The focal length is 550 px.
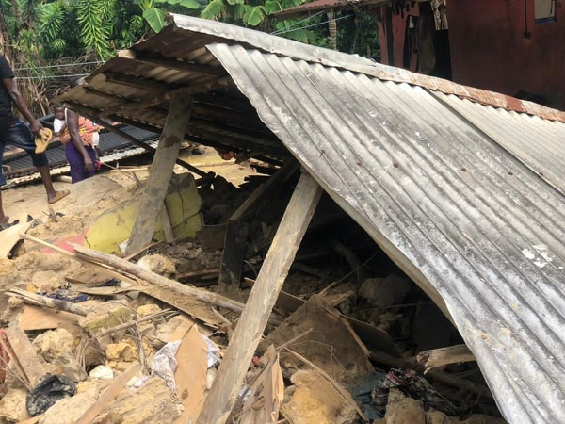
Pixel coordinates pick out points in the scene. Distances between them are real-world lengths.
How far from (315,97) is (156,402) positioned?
7.29ft

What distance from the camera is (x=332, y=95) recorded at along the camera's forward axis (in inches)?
155

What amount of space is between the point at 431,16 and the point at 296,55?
8399 mm

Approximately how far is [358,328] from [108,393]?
1878 mm

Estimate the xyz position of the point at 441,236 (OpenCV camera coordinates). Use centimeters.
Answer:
(84, 13, 289)

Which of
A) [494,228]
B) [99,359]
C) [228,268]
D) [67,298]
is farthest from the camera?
[228,268]

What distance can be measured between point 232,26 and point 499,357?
9.13 feet

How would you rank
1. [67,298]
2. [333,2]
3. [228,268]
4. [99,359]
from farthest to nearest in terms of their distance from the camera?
[333,2], [228,268], [67,298], [99,359]

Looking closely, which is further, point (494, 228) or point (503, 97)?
point (503, 97)

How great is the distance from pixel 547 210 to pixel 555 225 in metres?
0.19

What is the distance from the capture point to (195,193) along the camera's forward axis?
6.24m

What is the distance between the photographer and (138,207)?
6000mm

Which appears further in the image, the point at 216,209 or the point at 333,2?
the point at 333,2

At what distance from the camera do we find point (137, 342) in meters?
3.83

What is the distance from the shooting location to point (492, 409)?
3.56 m

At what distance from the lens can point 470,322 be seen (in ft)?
7.95

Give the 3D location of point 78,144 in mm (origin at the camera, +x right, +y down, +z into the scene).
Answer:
(-2980, -984, 7977)

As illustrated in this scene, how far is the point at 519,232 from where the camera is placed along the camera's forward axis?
10.3 feet

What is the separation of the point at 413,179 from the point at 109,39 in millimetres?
15964

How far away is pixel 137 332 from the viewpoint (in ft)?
12.7

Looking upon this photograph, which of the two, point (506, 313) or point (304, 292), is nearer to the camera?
point (506, 313)

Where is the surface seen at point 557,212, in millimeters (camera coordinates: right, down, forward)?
(1762, 3, 3490)

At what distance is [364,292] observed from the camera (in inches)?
188
